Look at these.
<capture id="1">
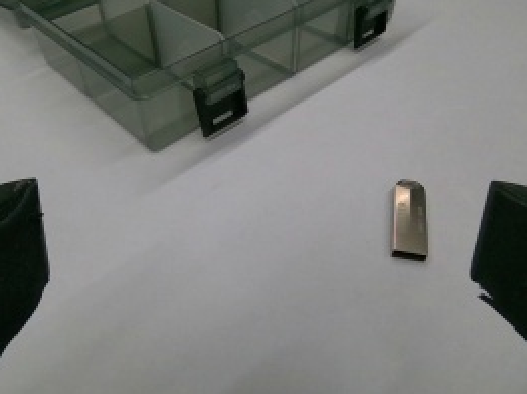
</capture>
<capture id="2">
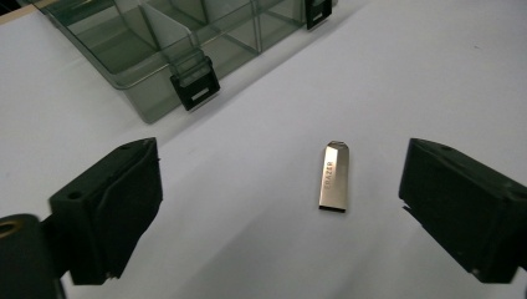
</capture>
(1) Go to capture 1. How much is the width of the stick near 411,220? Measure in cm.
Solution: 1.2
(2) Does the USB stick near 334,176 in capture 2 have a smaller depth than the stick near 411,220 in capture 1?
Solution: yes
